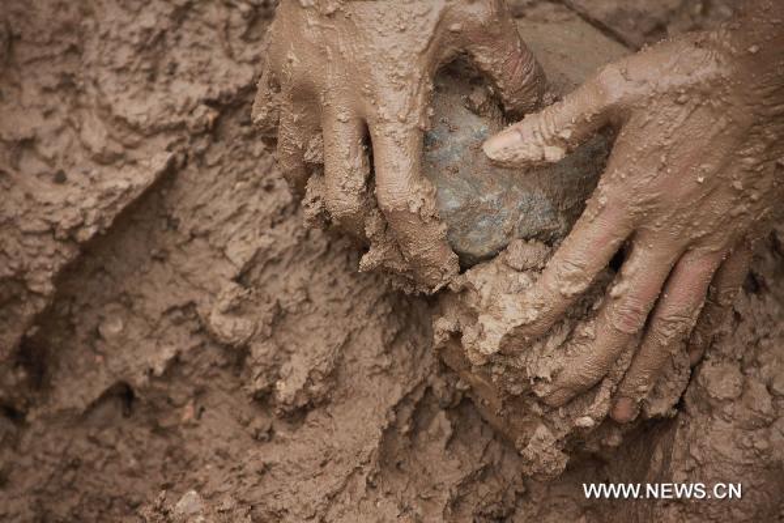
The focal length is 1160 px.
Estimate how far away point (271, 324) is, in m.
0.560
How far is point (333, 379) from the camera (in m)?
0.549
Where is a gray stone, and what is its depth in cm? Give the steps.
Location: (502, 190)
Edges: (460, 260), (575, 17)
Size in pixels = √((575 − 460)² + (260 − 17)²) = 269 px
True size ≈ 11.5 cm
Distance = focal length × true size ÷ size in pixels = 1160 × 11.5 ÷ 269 = 49.6 cm
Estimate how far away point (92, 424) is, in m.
0.578
